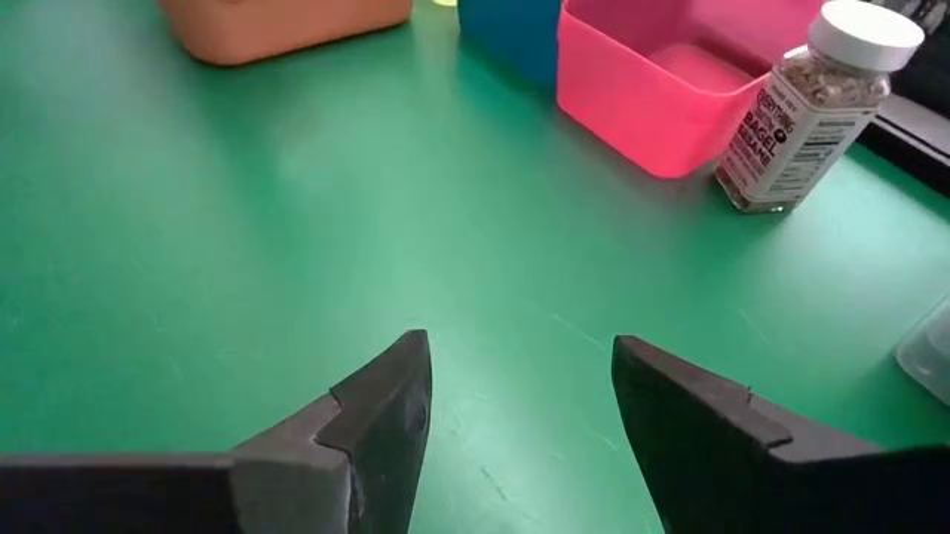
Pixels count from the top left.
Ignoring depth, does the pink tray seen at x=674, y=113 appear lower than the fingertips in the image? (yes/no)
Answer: No
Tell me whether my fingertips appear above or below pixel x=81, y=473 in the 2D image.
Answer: Above
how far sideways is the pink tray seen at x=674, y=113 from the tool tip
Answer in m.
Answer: 0.096 right
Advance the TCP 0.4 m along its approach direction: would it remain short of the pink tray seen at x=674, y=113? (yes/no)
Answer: No
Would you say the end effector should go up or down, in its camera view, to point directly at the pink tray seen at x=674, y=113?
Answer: up
